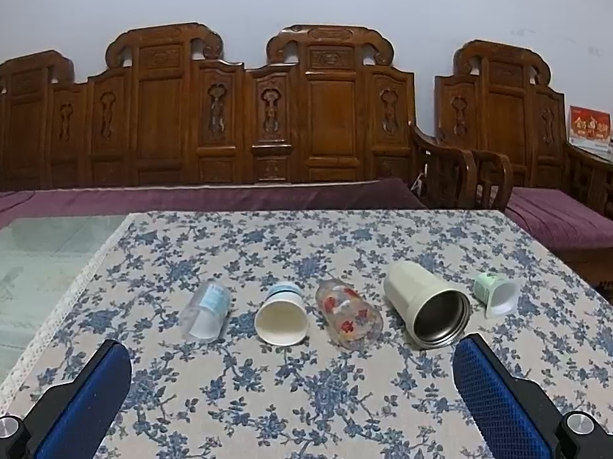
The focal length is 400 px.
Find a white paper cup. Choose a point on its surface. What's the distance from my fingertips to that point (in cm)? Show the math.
Where the fingertips would meet: at (292, 332), depth ~ 13.1 cm
White paper cup: at (281, 321), depth ~ 52.5 cm
Ahead = object depth - fingertip depth = 52.5 - 13.1 = 39.4 cm
Right of the fingertips ~ -1.6 cm
Down from the fingertips ~ 9.0 cm
Distance = sqrt(ahead**2 + right**2 + down**2) = sqrt(39.4**2 + (-1.6)**2 + 9.0**2) = 40.4 cm
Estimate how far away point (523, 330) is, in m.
0.540
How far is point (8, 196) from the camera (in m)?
1.485
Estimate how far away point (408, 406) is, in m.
0.423
